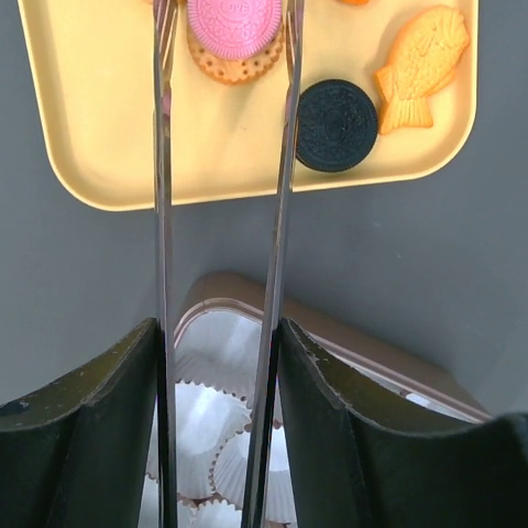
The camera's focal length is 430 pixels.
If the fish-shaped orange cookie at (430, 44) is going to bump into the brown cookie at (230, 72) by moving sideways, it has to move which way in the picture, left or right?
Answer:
left
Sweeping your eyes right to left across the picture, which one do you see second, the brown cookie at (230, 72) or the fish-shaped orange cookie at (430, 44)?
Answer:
the brown cookie
